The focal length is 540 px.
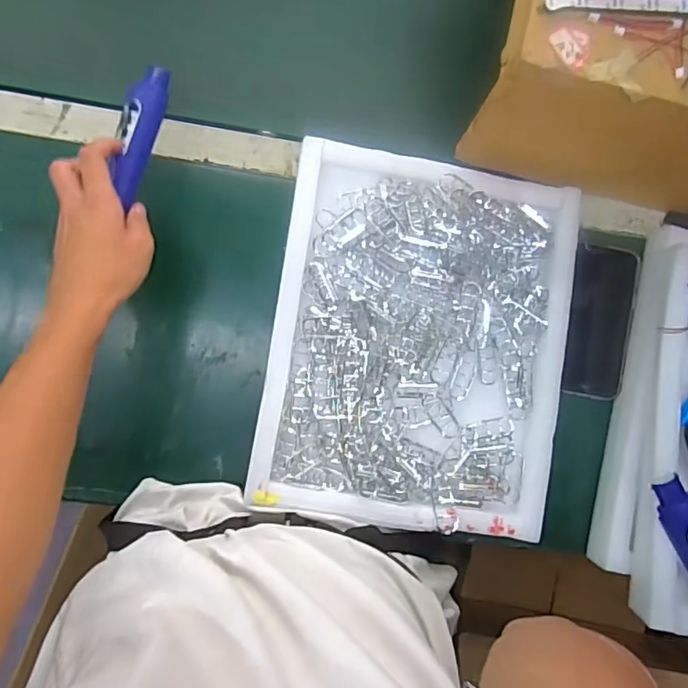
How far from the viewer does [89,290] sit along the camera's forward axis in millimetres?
423

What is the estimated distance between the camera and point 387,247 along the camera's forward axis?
1.731 ft

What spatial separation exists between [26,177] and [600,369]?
645 mm

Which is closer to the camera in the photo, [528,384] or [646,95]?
[646,95]

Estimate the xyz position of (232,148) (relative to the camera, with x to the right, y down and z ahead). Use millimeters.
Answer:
(-115, -202, 559)

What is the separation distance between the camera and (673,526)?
0.47 metres

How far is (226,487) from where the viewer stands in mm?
538

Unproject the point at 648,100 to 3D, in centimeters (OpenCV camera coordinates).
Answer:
(21.7, -17.4, 36.4)

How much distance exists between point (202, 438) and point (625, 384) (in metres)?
0.44

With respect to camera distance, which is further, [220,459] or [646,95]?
[220,459]

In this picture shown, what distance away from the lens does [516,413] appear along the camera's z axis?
1.764ft

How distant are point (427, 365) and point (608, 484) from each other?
226 mm

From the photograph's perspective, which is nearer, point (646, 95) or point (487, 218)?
point (646, 95)

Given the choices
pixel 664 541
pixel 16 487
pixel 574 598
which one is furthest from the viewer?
pixel 574 598

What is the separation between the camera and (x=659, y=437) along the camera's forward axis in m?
0.49

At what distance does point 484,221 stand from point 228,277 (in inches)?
10.28

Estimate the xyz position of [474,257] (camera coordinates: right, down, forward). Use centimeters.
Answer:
(13.0, -8.6, 52.7)

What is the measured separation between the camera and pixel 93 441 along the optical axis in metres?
0.55

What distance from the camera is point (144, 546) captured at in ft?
1.41

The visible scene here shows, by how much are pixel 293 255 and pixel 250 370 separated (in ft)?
0.41

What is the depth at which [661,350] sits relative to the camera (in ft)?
1.62

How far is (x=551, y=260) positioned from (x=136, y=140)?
1.331 ft

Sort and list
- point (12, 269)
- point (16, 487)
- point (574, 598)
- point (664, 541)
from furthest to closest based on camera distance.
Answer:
point (574, 598) → point (12, 269) → point (664, 541) → point (16, 487)
